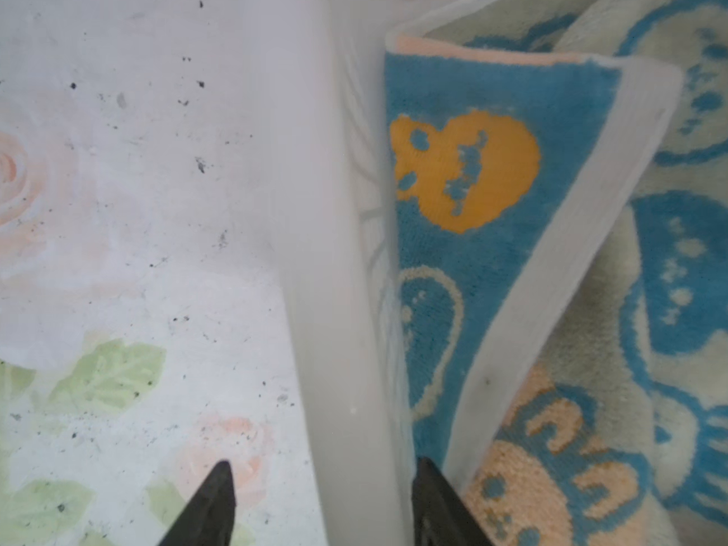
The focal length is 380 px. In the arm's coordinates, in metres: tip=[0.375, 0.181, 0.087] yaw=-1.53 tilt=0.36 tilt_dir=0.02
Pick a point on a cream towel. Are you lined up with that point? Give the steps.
Cream towel: at (725, 203)
Where the gripper would land: (317, 388)
Error right in the picture ≈ 0.126 m
Error up in the picture ≈ 0.066 m
Picture right, in the arm's axes = (cos(yaw), sin(yaw)) = (cos(-1.53), sin(-1.53)) = (0.041, -0.999)
Picture up, in the arm's axes = (-sin(yaw), cos(yaw)) = (0.999, 0.041)
Move = error right * picture right + error up * picture up = 0.126 * (0.041, -0.999) + 0.066 * (0.999, 0.041) = (0.071, -0.123) m
Target = tip + move = (0.375, 0.181) + (0.071, -0.123) = (0.446, 0.058) m
Length of the move = sqrt(0.071^2 + (-0.123)^2) = 0.142 m
Lined up (within 0.02 m)? 0.142 >= 0.02, so no
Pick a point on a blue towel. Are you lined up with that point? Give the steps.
Blue towel: at (464, 173)
Where the gripper would land: (317, 388)
Error right in the picture ≈ 0.044 m
Error up in the picture ≈ 0.073 m
Picture right, in the arm's axes = (cos(yaw), sin(yaw)) = (cos(-1.53), sin(-1.53)) = (0.041, -0.999)
Picture up, in the arm's axes = (-sin(yaw), cos(yaw)) = (0.999, 0.041)
Move = error right * picture right + error up * picture up = 0.044 * (0.041, -0.999) + 0.073 * (0.999, 0.041) = (0.075, -0.041) m
Target = tip + move = (0.375, 0.181) + (0.075, -0.041) = (0.450, 0.140) m
Length of the move = sqrt(0.075^2 + (-0.041)^2) = 0.085 m
Lined up (within 0.02 m)? 0.085 >= 0.02, so no
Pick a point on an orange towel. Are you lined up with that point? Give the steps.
Orange towel: at (551, 492)
Where the gripper would land: (317, 388)
Error right in the picture ≈ 0.071 m
Error up in the picture ≈ -0.017 m
Picture right, in the arm's axes = (cos(yaw), sin(yaw)) = (cos(-1.53), sin(-1.53)) = (0.041, -0.999)
Picture up, in the arm's axes = (-sin(yaw), cos(yaw)) = (0.999, 0.041)
Move = error right * picture right + error up * picture up = 0.071 * (0.041, -0.999) + (-0.017) * (0.999, 0.041) = (-0.014, -0.072) m
Target = tip + move = (0.375, 0.181) + (-0.014, -0.072) = (0.361, 0.109) m
Length of the move = sqrt((-0.014)^2 + (-0.072)^2) = 0.073 m
Lined up (within 0.02 m)? 0.073 >= 0.02, so no
